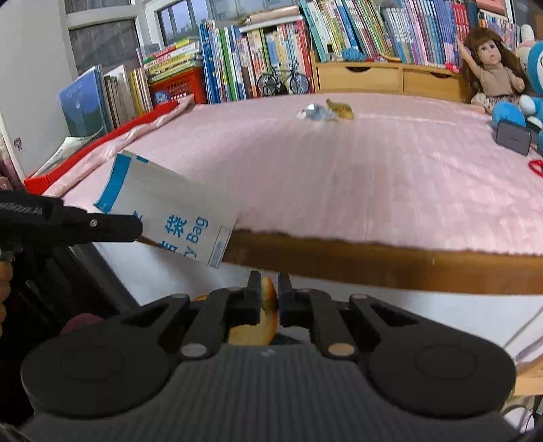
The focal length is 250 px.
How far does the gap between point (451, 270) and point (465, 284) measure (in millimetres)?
33

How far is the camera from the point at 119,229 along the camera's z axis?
0.519 feet

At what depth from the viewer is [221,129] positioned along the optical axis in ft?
1.52

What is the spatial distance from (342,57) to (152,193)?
69.3 centimetres

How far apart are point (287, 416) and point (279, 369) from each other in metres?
0.01

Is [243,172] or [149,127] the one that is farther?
[149,127]

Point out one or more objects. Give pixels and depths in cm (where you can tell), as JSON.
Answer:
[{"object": "toy bicycle", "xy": [283, 80], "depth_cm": 70.5}, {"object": "gold wrapper", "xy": [341, 108], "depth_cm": 38.8}, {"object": "orange-yellow peel-like scrap", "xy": [263, 312]}, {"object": "grey box", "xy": [512, 137]}, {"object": "doll", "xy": [492, 64]}, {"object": "silver wrapper", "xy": [314, 112], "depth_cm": 41.0}]

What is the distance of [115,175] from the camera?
170 millimetres

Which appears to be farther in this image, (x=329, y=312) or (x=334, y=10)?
(x=334, y=10)

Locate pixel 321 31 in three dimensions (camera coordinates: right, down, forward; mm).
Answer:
(155, -557, 593)

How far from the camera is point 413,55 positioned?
0.51 meters

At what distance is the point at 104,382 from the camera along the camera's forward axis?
3.8 centimetres

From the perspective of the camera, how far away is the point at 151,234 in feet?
0.59

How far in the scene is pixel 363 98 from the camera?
0.53 metres

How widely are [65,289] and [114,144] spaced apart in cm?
39.4

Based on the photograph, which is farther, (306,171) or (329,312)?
(306,171)

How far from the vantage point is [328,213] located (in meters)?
0.20

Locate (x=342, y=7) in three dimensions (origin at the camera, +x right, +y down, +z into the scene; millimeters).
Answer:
(217, -623, 532)
